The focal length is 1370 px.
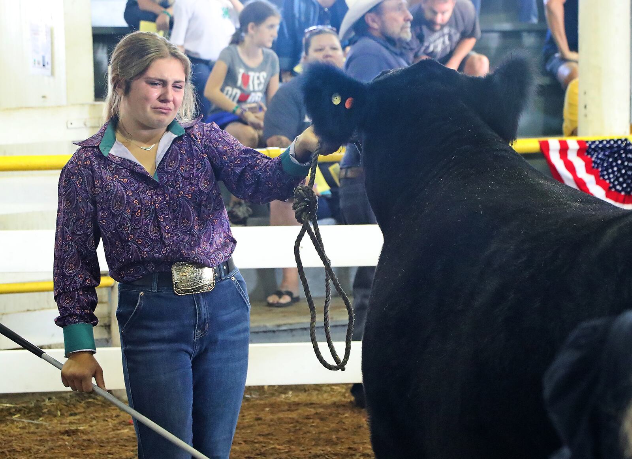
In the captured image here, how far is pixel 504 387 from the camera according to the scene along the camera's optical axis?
211cm

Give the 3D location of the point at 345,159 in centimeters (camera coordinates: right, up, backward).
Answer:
(14, 33, -651)

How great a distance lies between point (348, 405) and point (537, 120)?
604 cm

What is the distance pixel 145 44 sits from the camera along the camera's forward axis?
3637 mm

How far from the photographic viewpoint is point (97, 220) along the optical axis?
11.7 feet

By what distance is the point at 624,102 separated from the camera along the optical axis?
286 inches

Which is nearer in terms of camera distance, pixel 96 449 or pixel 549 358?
pixel 549 358

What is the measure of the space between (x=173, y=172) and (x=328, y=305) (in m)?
0.88

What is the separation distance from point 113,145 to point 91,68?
755cm

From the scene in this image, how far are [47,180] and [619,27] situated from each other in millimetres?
3068

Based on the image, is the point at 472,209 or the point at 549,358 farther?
the point at 472,209

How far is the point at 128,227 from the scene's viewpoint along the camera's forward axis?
3518 millimetres

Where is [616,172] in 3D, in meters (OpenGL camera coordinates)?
(1.50, 0.28, -6.84)

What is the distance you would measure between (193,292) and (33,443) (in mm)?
2821

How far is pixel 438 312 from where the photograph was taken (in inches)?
105

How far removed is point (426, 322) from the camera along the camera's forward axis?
8.95 ft

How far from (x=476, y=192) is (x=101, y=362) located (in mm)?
3813

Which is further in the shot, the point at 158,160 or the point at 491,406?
the point at 158,160

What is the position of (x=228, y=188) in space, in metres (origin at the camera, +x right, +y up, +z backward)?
(-0.26, 0.12, -4.04)

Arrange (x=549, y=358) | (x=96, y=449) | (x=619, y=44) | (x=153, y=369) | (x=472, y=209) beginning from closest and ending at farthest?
(x=549, y=358), (x=472, y=209), (x=153, y=369), (x=96, y=449), (x=619, y=44)

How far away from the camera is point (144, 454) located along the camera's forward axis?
361 centimetres

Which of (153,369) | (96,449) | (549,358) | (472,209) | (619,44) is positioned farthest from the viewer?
(619,44)

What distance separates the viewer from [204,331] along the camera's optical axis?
141 inches
